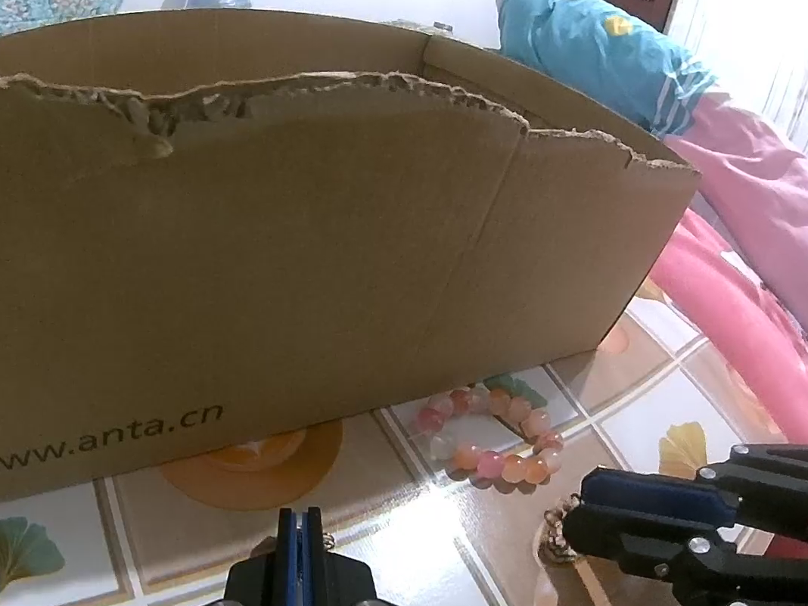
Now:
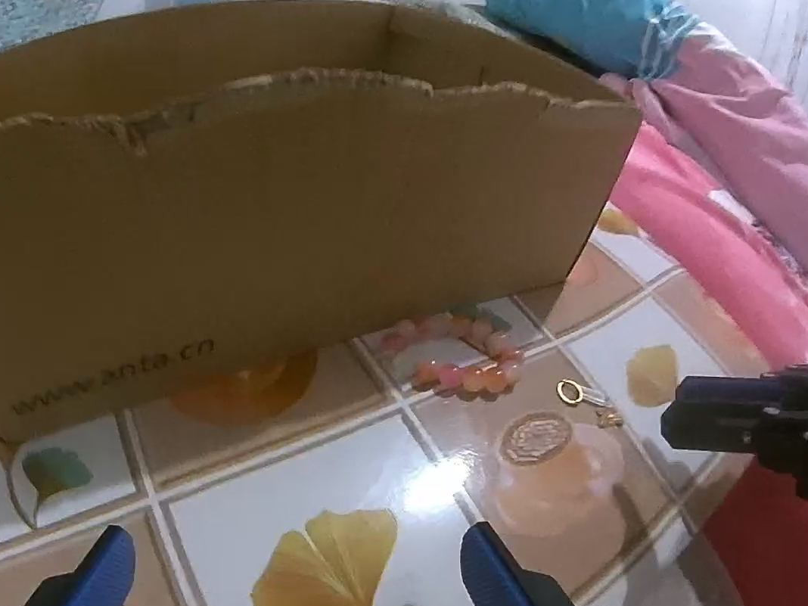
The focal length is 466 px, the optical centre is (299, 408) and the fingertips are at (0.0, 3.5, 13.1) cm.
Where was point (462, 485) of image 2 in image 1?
[500, 592]
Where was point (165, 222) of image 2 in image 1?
[189, 253]
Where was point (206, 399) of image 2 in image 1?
[207, 475]
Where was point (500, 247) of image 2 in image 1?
[551, 314]
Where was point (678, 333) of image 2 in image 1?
[706, 408]
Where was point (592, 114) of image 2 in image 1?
[661, 174]
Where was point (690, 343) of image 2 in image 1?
[717, 419]
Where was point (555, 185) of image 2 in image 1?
[616, 249]
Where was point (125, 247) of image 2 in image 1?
[132, 281]
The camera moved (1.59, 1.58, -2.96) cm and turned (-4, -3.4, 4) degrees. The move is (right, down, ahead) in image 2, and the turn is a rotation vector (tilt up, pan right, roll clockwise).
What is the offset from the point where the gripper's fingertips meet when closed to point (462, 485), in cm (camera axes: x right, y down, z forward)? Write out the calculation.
Match in image 1: (500, 592)
Lens distortion: too large to triangulate
Depth ≈ 15.6 cm
Right of the camera ≈ 5.8 cm
Down from the camera ≈ 2.7 cm
Offset = (right, down, depth) − fingertips = (5.8, 2.7, 15.6) − (0.0, 3.5, 13.1) = (5.8, -0.8, 2.5) cm
Would closing now pinch that exact spot? no
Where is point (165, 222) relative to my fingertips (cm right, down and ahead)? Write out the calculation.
Match in image 1: (189, 253)
Lens distortion: too large to triangulate
Depth ≈ 11.1 cm
Right of the camera ≈ -3.5 cm
Down from the camera ≈ -4.9 cm
Offset = (right, down, depth) − fingertips = (-3.5, -4.9, 11.1) − (0.0, 3.5, 13.1) = (-3.5, -8.4, -2.0) cm
Would closing now pinch that exact spot? no
